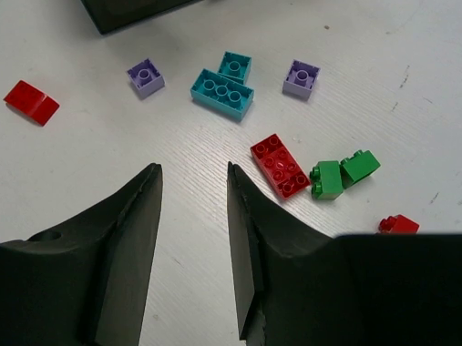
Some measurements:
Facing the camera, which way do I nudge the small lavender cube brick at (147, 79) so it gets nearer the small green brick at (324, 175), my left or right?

left

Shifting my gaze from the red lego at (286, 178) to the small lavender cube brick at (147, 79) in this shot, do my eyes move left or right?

left

